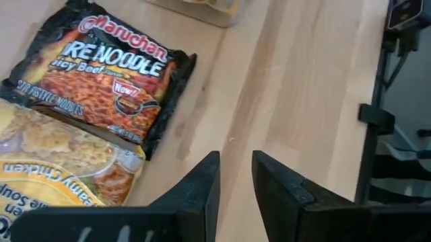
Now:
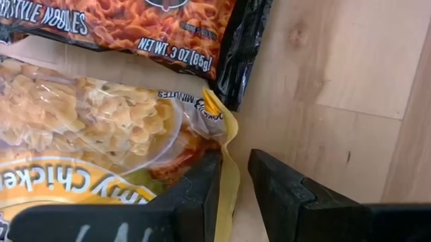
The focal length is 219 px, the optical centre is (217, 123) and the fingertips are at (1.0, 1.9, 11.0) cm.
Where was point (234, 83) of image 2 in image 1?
[150, 148]
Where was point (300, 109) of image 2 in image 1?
[177, 162]
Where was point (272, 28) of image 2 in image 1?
[170, 125]
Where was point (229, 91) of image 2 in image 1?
[147, 151]
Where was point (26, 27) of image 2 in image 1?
[45, 104]
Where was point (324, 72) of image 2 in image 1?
[189, 148]
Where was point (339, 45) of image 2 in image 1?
[196, 137]
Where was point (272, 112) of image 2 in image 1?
[165, 162]
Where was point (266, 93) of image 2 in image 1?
[164, 153]
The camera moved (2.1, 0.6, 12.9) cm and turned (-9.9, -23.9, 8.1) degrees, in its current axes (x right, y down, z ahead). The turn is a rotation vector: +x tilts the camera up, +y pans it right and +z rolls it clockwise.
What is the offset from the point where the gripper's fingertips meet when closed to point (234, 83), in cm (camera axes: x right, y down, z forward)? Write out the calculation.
Same point in image 1: (150, 148)
Lens distortion: small
Without the rotation = (150, 148) rotated by (9.9, 23.9, -8.1) degrees = (245, 112)
Disparity in y = 112 - 83 = 29 px
Pixels from centre = 112 - 123 = -11 px
Depth = (focal length × move down - pixels from centre × move ahead) / disparity = (219 × 0.6 - (-11) × 12.9) / 29 = (131.4 - (-141.9)) / 29 = 273.3 / 29 = 9.4 cm
Right of the camera = (x - centre x) × depth / focal length = (234 - 217) × 9.4 / 219 = 0.7 cm
Down from the camera = (y - centre y) × depth / focal length = (83 - 123) × 9.4 / 219 = -1.7 cm
Offset = (right, down, depth) - fingertips = (0.7, -1.7, 9.4) - (1.0, 1.9, 11.0) = (-0.3, -3.6, -1.6) cm
Is that point where the fingertips would close? no
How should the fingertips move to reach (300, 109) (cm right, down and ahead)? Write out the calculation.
Same point in image 1: (177, 162)
Lens distortion: small
Without the rotation = (177, 162) rotated by (9.9, 23.9, -8.1) degrees = (273, 122)
Disparity in x = 273 - 300 = -27 px
Pixels from centre = 273 - 217 = 56 px
Depth = (focal length × move right - pixels from centre × move ahead) / disparity = (219 × 2.1 - 56 × 12.9) / (-27) = (459.9 - 722.4) / (-27) = -262.5 / (-27) = 9.7 cm
Right of the camera = (x - centre x) × depth / focal length = (300 - 217) × 9.7 / 219 = 3.7 cm
Down from the camera = (y - centre y) × depth / focal length = (109 - 123) × 9.7 / 219 = -0.6 cm
Offset = (right, down, depth) - fingertips = (3.7, -0.6, 9.7) - (1.0, 1.9, 11.0) = (2.7, -2.5, -1.3) cm
Is that point where the fingertips would close? no
